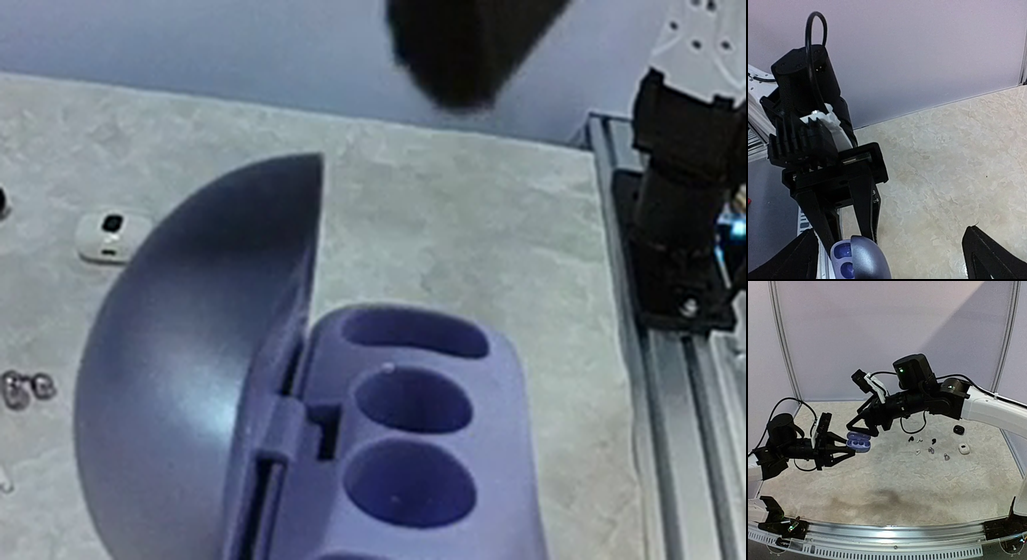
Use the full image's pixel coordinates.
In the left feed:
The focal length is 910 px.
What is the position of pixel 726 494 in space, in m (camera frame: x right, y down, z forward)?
(0.186, 0.117, 0.449)

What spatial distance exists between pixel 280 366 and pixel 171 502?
0.072ft

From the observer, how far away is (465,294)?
580 mm

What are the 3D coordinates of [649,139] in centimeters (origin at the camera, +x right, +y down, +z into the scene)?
(18.1, -9.0, 57.0)

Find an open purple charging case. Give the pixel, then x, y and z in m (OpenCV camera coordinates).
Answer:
[404,497], at (0.003, 0.023, 0.093)

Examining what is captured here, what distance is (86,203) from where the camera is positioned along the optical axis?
0.628 metres

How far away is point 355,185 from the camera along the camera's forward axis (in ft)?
2.242

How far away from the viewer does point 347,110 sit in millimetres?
831

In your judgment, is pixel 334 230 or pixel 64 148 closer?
pixel 334 230

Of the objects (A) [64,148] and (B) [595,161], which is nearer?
(A) [64,148]

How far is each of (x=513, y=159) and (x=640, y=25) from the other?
18.6 centimetres

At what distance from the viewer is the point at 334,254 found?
0.606m

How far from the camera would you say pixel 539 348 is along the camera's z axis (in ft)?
1.780

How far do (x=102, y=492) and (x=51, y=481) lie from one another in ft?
1.239

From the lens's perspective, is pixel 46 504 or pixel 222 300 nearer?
pixel 222 300

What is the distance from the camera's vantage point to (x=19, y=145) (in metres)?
0.689

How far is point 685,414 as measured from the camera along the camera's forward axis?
501mm

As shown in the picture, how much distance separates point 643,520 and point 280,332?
39.2 cm
